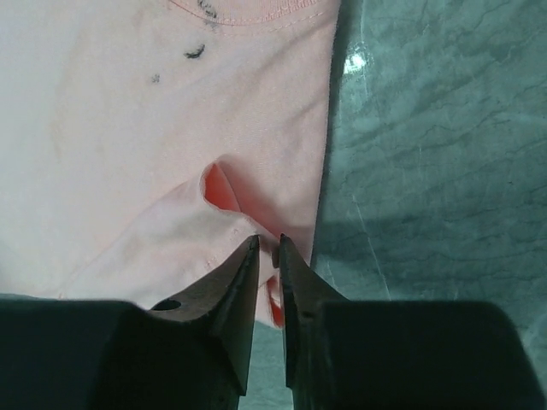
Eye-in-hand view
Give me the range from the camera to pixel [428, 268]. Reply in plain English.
Pixel [428, 268] is at a depth of 13.0 centimetres.

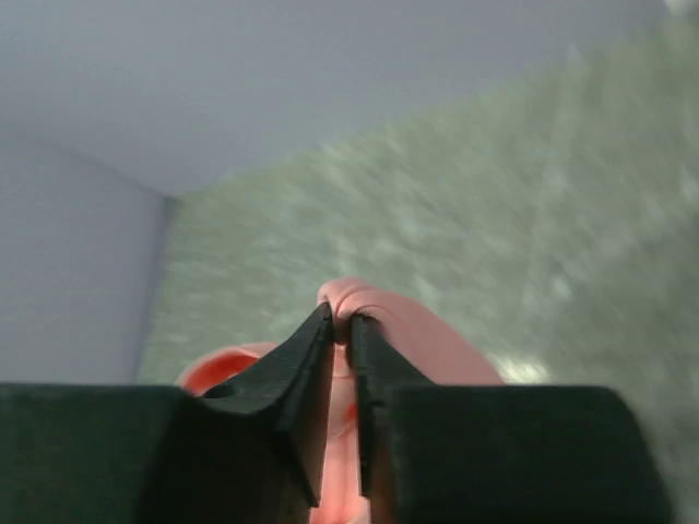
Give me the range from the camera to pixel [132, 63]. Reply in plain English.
Pixel [132, 63] is at a depth of 55.2 centimetres.

